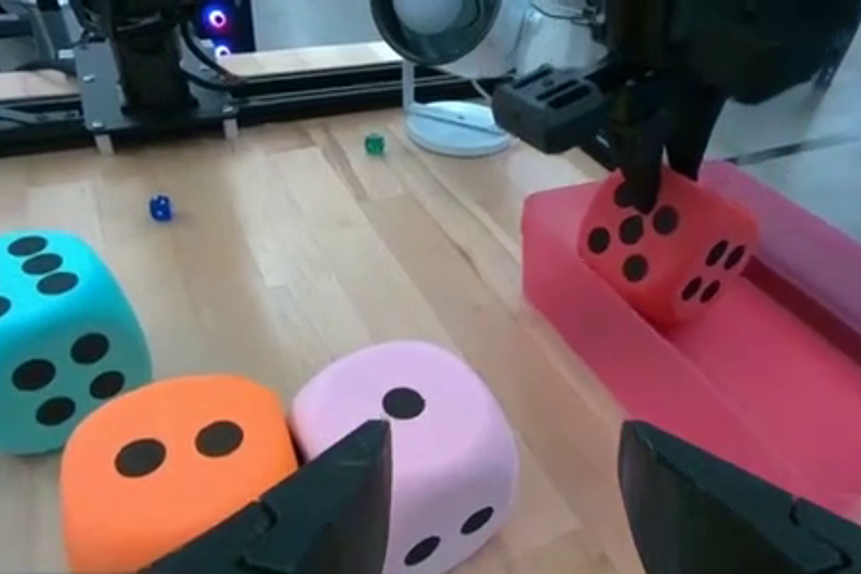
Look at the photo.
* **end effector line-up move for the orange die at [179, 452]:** 110 millimetres to the left, then 60 millimetres down
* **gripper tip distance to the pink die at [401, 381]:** 150 millimetres
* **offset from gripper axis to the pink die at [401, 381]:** 33 millimetres to the left, then 50 millimetres down
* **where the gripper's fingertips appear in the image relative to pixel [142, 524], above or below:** above
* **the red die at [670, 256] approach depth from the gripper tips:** 249 millimetres
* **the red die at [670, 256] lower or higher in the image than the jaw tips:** higher
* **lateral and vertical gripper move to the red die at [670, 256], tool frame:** 109 millimetres to the right, then 23 millimetres down
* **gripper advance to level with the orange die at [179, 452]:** 99 millimetres
